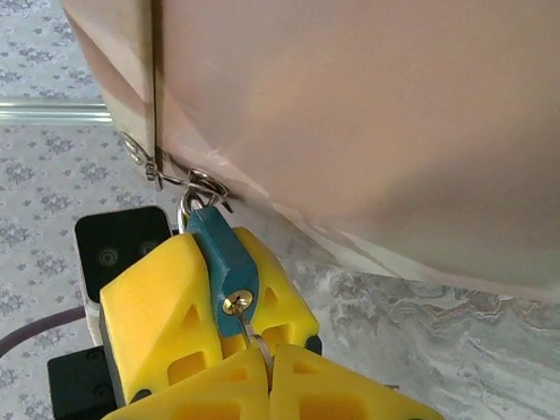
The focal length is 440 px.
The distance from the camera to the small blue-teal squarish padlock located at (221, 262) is 10.2 cm.
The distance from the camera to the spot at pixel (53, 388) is 15.0 cm.
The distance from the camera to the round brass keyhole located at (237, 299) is 10.6 cm.
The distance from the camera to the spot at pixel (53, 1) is 60.6 cm.
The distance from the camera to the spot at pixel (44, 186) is 78.6 cm.
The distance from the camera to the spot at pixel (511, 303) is 20.6 cm.
